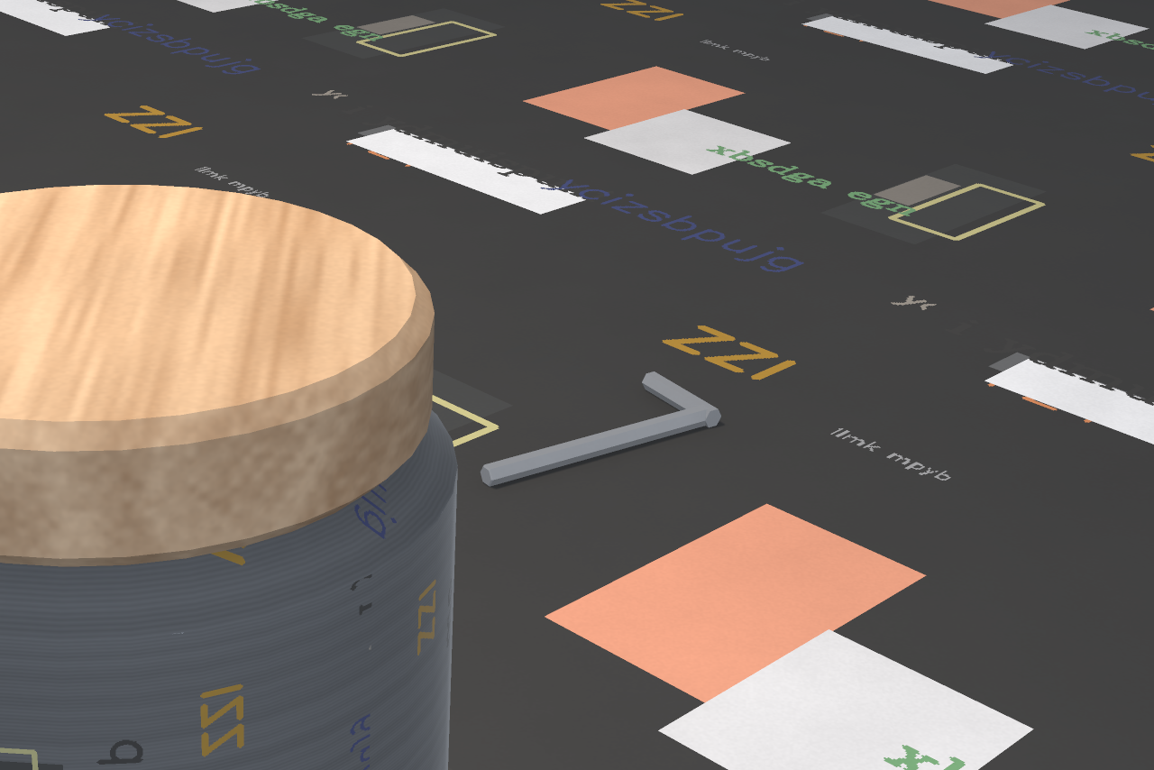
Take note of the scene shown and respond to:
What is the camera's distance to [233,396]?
0.193m

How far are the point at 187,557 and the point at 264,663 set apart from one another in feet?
0.042

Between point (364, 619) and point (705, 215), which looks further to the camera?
point (705, 215)

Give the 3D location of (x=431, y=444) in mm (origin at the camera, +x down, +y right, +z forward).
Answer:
(6, -16, 224)

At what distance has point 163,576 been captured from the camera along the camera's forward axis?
19.4cm

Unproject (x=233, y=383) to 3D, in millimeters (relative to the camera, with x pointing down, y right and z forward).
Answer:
(0, -32, 196)

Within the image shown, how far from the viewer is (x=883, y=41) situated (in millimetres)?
747

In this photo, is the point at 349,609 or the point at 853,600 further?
the point at 853,600

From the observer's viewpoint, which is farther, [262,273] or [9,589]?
[262,273]

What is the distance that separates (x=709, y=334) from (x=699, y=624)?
0.438ft

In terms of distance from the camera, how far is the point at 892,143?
0.637 meters

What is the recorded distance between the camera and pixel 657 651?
0.365 meters

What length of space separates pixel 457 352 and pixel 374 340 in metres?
0.271

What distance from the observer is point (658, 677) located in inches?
14.05

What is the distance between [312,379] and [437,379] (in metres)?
0.266

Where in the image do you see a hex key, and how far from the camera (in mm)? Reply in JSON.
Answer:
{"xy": [612, 438], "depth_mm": 433}

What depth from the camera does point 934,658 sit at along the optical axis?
0.367 meters

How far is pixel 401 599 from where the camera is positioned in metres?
0.211
